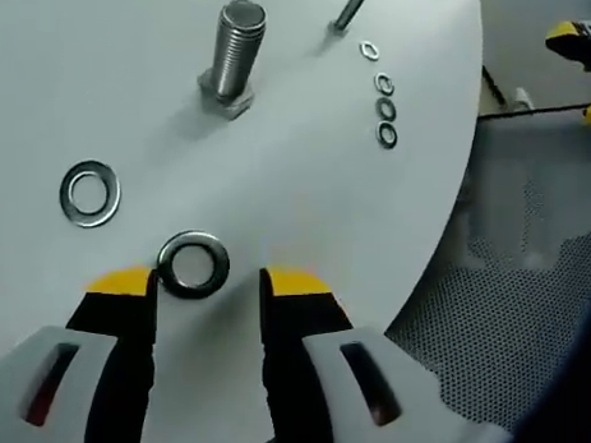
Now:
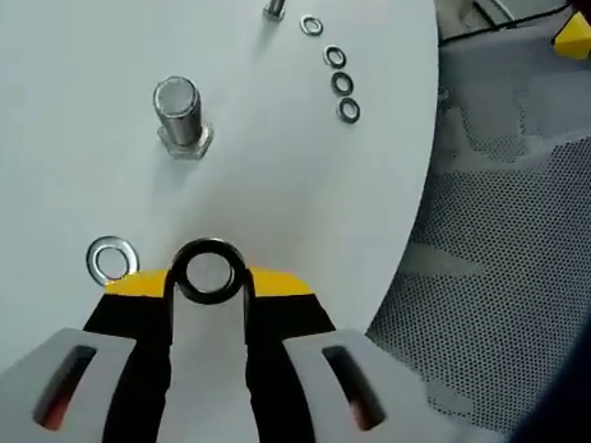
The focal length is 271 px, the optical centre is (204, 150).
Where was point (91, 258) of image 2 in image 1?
[67, 182]
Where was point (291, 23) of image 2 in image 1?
[352, 42]
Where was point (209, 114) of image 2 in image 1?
[254, 85]
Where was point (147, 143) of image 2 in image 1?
[179, 91]
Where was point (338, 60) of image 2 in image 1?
[387, 89]
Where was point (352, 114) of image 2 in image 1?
[390, 139]
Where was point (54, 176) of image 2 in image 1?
[72, 88]
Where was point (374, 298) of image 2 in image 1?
hidden
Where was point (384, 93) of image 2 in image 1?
[422, 136]
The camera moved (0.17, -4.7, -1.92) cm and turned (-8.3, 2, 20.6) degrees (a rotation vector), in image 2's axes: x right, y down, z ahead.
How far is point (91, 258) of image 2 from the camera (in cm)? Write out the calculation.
Same point in image 1: (67, 182)
Lens distortion: too large to triangulate
Estimated depth ≈ 16.0 cm
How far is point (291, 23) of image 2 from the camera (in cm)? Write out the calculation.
Same point in image 1: (352, 42)
Lens distortion: too large to triangulate
Estimated depth ≈ 18.9 cm
